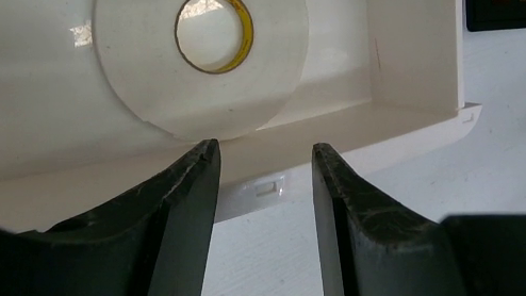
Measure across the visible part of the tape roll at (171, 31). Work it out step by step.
Physical span ≈ 12.0 cm
Edge pixels: (95, 31), (308, 31)
Span in pixels = 308 − 95 = 213 px
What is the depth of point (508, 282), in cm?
3.0
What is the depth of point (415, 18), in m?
0.234
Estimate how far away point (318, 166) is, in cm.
11.8
